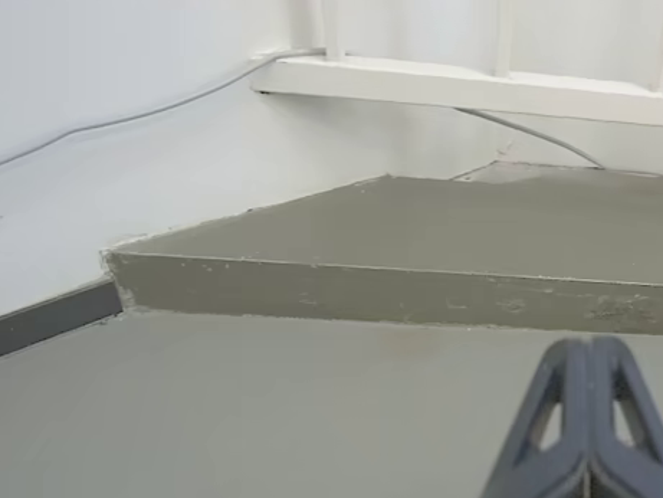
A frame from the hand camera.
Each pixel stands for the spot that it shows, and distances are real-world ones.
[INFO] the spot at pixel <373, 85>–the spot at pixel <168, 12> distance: 21.9 cm.
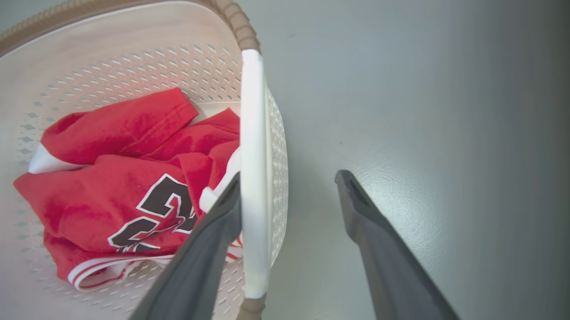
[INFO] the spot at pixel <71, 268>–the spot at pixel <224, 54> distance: 22.0 cm.
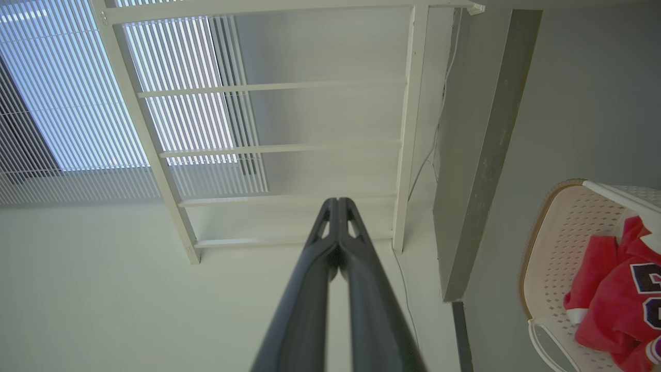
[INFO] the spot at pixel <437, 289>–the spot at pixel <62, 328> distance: 159.3 cm.
